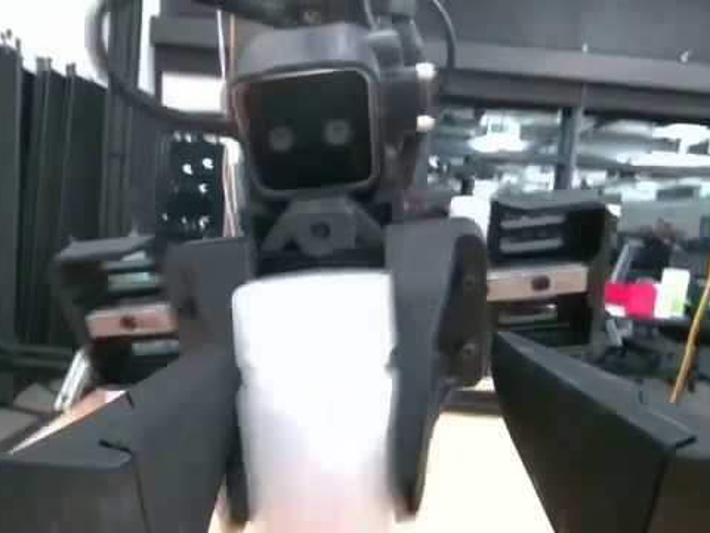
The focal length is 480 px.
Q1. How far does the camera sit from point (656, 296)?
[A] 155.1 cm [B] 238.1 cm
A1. [B]

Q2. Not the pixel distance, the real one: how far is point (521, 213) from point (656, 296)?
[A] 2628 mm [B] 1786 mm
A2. [A]

